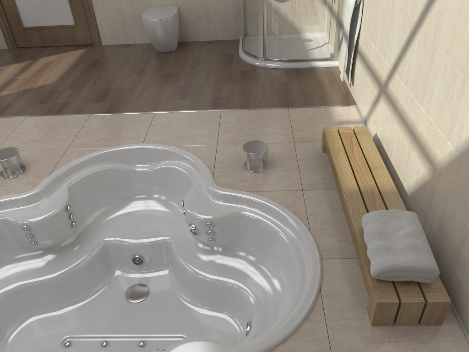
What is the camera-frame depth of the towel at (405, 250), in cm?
160.5
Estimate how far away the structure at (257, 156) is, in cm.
239.1
